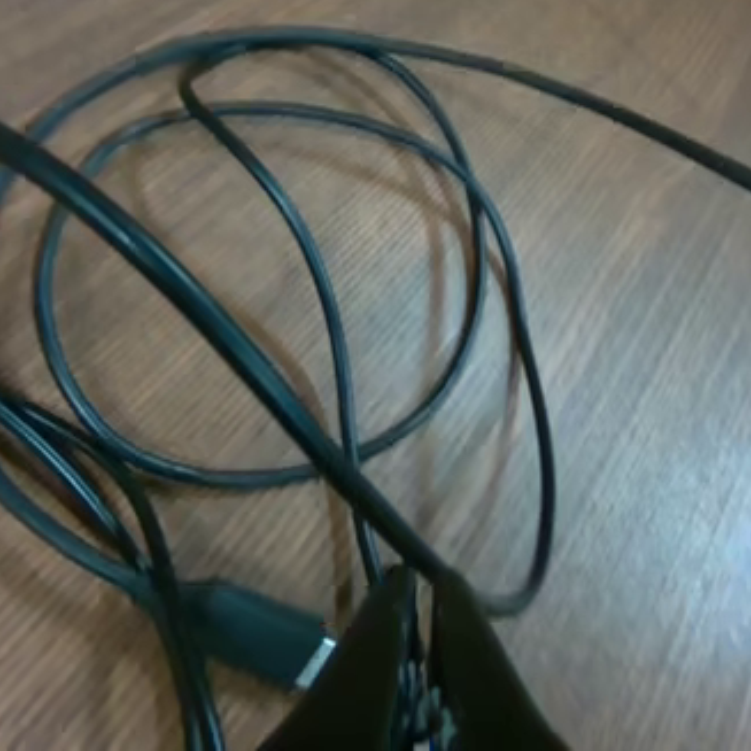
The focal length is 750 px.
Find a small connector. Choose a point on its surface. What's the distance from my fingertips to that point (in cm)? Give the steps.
Where the fingertips would meet: at (423, 602), depth ≈ 9.5 cm
Small connector: at (258, 635), depth ≈ 14.3 cm
Ahead = object depth - fingertip depth = 14.3 - 9.5 = 4.8 cm
Right of the fingertips ≈ -3.2 cm
Down from the fingertips ≈ 2.3 cm
Total distance = sqrt(ahead^2 + right^2 + down^2) = sqrt(4.8^2 + (-3.2)^2 + 2.3^2) = 6.2 cm
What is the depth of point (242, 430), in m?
0.17
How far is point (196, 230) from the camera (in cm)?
18.6
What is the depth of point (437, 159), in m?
0.23
